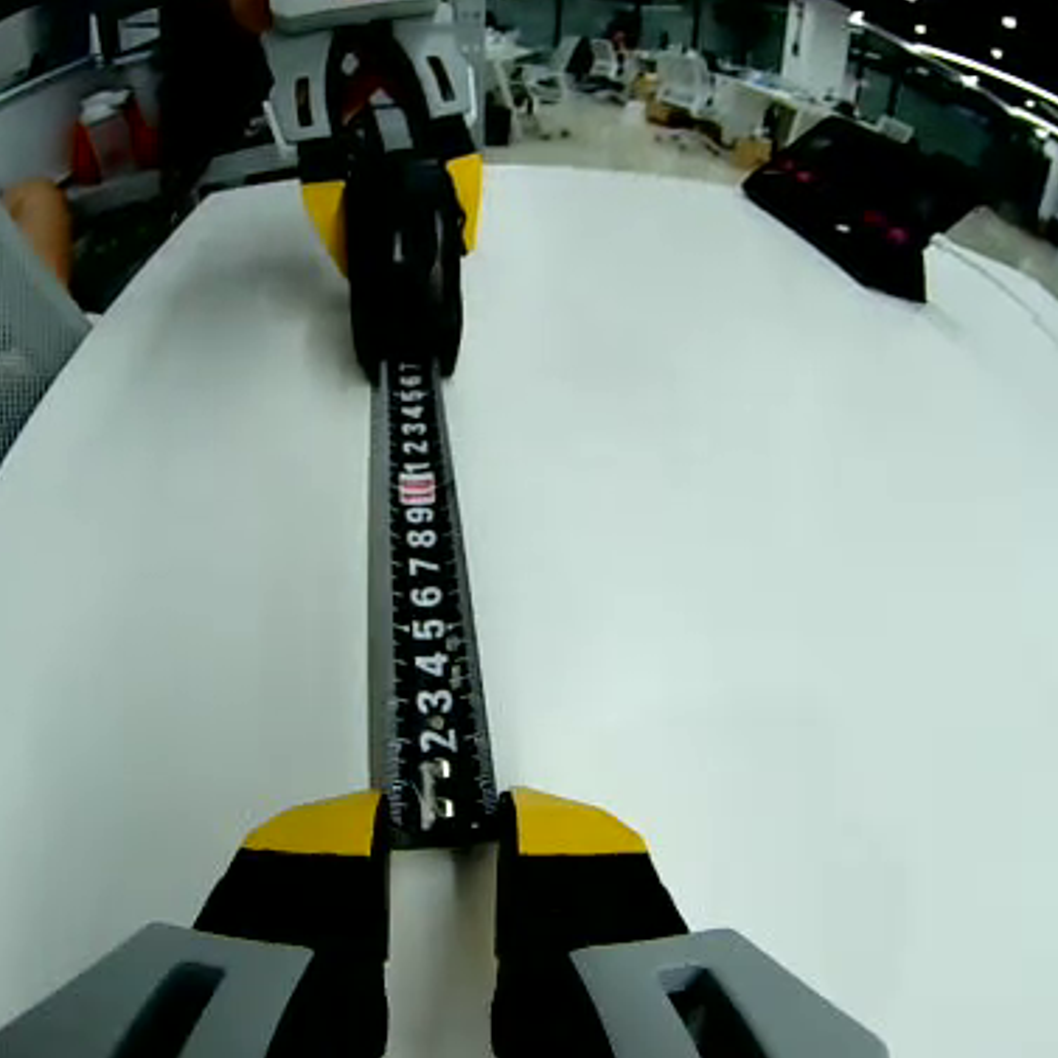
The real width of the tape measure is roughly 25mm.
